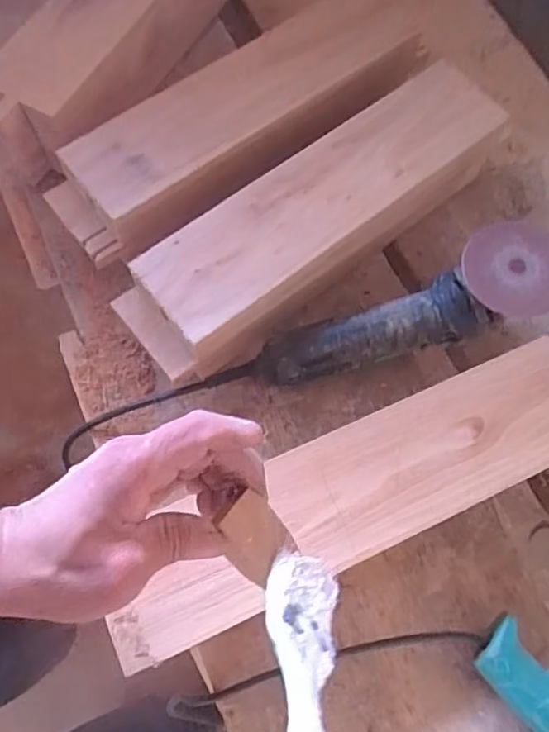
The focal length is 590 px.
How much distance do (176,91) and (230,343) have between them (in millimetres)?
274

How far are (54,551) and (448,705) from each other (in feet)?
1.295

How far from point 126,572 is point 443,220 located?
21.28 inches

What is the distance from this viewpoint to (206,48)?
2.502 feet

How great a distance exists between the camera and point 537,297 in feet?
1.704

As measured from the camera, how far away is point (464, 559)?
541 millimetres

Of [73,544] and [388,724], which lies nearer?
[73,544]

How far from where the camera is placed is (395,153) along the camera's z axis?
0.579m

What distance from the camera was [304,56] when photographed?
0.622 metres

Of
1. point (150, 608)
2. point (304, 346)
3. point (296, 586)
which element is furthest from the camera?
point (304, 346)

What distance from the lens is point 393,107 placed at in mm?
598

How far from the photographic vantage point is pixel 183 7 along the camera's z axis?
68.5 cm

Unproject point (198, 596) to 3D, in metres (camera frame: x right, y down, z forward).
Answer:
(-0.056, 0.168, 0.428)

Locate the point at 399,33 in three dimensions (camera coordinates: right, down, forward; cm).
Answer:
(13.6, -36.2, 63.8)

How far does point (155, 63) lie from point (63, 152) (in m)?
0.225

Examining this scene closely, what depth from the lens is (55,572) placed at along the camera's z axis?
26.6cm

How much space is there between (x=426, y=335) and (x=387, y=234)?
0.129 m

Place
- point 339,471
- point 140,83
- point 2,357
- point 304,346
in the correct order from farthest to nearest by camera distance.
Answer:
point 2,357
point 140,83
point 304,346
point 339,471

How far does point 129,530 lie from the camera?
281 millimetres

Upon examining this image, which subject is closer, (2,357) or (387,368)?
(387,368)

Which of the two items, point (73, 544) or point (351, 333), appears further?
point (351, 333)

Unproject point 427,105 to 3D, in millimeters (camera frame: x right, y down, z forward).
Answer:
(157, -267, 601)

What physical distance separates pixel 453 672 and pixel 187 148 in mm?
543
